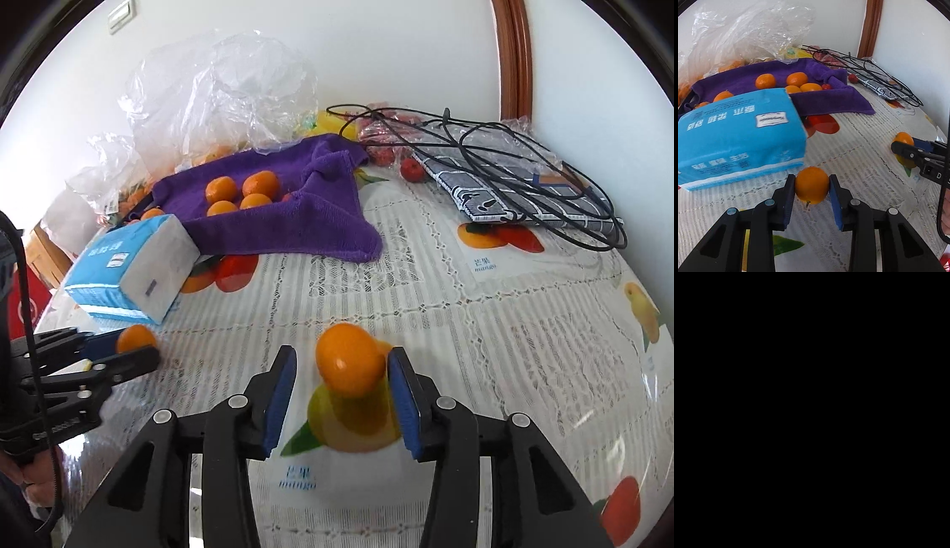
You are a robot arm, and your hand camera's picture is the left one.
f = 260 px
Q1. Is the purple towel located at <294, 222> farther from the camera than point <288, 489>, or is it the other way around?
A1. My answer is the purple towel located at <294, 222>.

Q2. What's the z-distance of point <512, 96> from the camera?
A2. I'd estimate 33.2 centimeters.

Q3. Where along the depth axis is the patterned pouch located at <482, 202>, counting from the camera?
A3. Around 18.6 centimeters.

